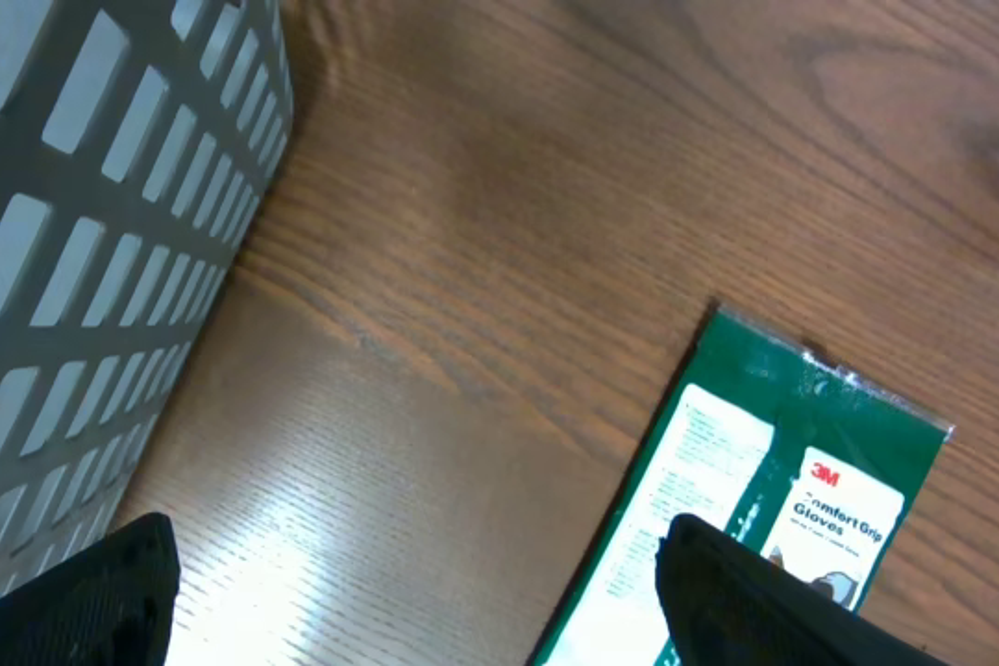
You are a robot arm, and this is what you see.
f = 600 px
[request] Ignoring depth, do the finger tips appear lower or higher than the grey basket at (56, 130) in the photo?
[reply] lower
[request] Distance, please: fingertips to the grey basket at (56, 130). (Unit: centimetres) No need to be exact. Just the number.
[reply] 10
